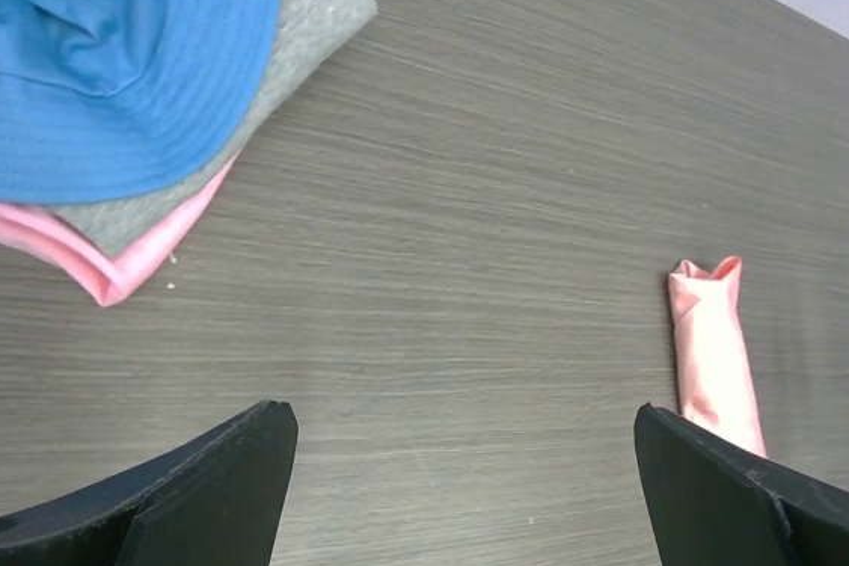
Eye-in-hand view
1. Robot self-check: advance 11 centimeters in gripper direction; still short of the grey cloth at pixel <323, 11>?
Yes
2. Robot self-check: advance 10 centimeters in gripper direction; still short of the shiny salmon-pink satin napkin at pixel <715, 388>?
Yes
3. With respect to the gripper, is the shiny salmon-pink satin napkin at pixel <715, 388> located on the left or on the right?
Right
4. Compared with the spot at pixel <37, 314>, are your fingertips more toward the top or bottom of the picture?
Bottom
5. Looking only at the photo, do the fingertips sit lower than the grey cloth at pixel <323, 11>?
Yes
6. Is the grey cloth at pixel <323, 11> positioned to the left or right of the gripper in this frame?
Left
